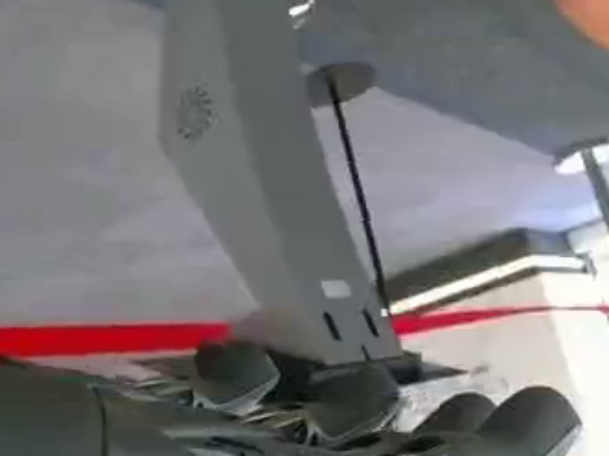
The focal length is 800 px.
[request] Ranking the surface at 608,421 and the surface at 549,179 by distance from the camera, which comes out farther?
[reply] The surface at 608,421
[request] Guess how far the surface at 114,6 is from the lens.
[reply] Around 191 cm
[request] Camera-to-surface at 492,148 range?
[reply] Around 368 cm
[request] Would you say the surface at 490,206 lies more than 200 cm from where the camera is? (Y/N)
[reply] Y
[request] The surface at 549,179 is how far from the surface at 251,223?
[reply] Around 354 cm
